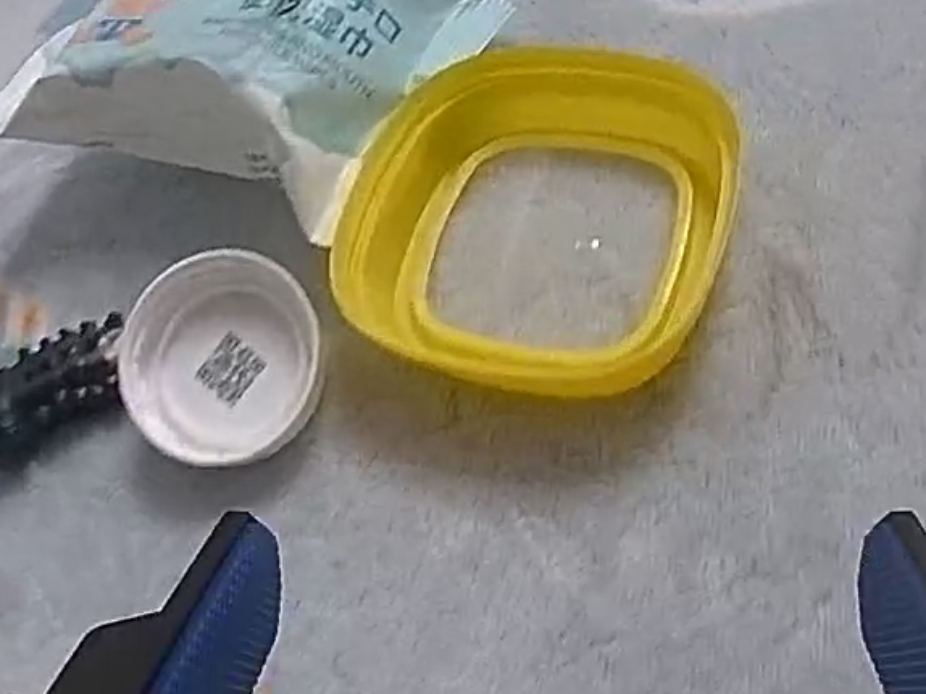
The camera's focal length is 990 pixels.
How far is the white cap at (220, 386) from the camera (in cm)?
18.9
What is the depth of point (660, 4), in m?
0.223
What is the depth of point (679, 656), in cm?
14.8
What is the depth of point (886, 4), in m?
0.210
